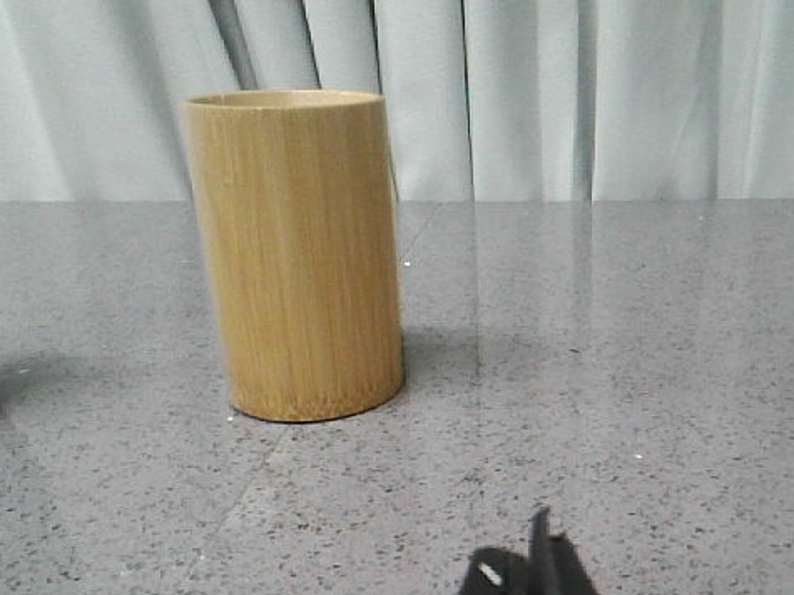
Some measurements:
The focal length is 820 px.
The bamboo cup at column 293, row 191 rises 13.0 cm from the countertop.
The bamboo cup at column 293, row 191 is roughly 7.7 cm across.
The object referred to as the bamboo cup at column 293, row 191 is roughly 15.0 cm long.
